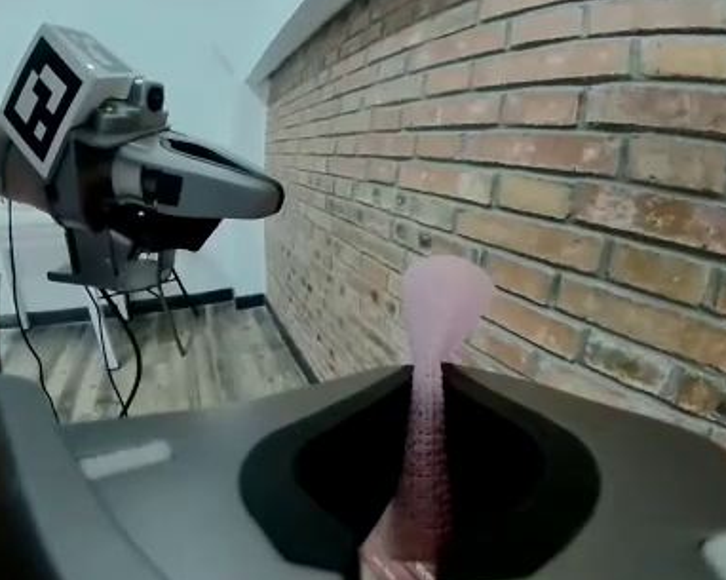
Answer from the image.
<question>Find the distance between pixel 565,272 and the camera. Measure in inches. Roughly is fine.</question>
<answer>12 inches.</answer>
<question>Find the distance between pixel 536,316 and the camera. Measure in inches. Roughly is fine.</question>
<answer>14 inches.</answer>
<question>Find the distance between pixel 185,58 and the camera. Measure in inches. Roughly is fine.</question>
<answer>50 inches.</answer>
